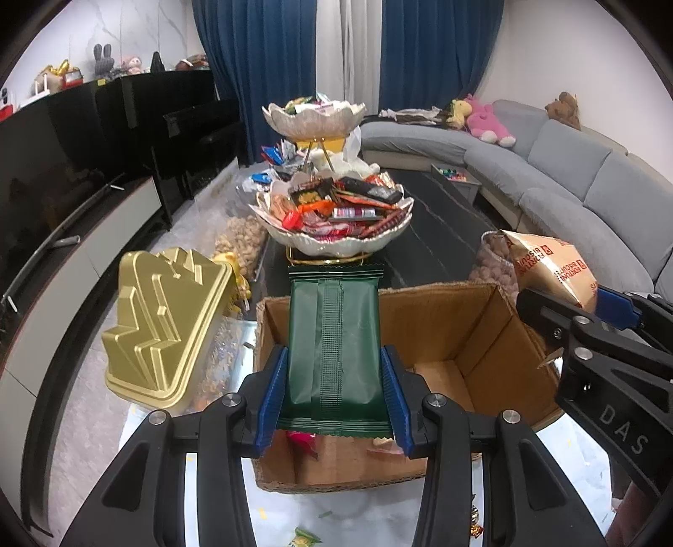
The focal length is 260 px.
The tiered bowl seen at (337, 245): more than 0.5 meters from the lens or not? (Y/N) N
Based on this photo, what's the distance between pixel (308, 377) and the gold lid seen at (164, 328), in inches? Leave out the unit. 7.3
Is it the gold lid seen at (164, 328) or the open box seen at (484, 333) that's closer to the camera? gold lid
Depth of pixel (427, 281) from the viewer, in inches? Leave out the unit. 17.7
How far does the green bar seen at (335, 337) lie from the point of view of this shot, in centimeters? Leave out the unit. 12.1
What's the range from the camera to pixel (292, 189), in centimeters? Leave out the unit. 49.8
